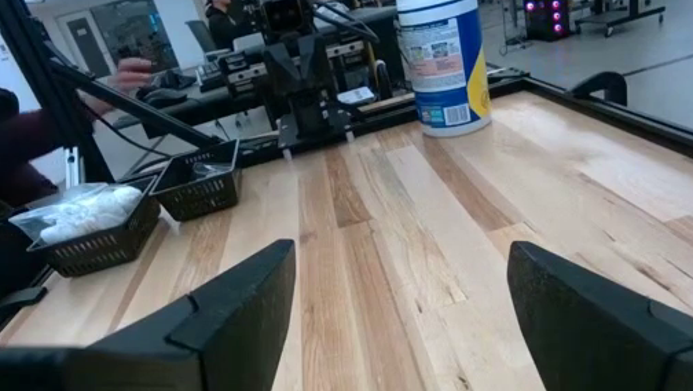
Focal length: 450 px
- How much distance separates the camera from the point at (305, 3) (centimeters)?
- Estimated at 52.9 cm.
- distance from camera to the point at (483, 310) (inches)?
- Roughly 12.8 in.
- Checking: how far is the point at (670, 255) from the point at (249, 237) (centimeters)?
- I get 40.6 cm.
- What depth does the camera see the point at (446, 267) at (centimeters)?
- The depth is 38.1 cm.
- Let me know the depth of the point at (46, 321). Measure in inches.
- Estimated at 18.4 in.
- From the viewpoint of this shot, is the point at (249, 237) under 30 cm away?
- no
